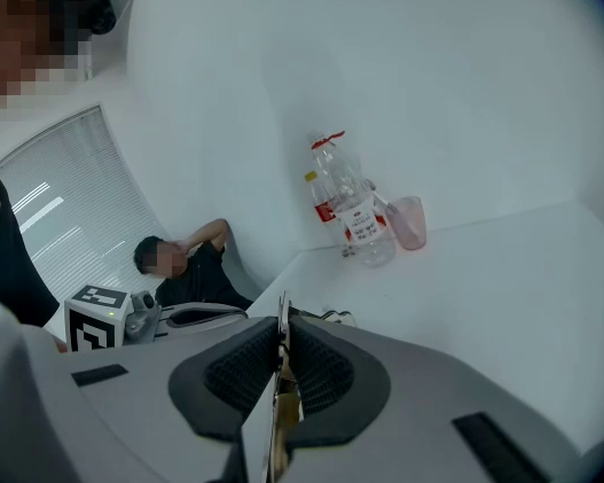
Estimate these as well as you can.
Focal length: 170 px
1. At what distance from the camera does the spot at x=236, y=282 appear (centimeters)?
107.9cm
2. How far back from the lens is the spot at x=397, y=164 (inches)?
13.1in
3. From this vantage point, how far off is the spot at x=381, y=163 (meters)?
0.348m
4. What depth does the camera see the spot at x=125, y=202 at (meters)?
0.854m
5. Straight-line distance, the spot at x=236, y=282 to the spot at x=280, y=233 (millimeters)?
635mm
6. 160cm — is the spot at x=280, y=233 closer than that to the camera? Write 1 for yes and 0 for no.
1
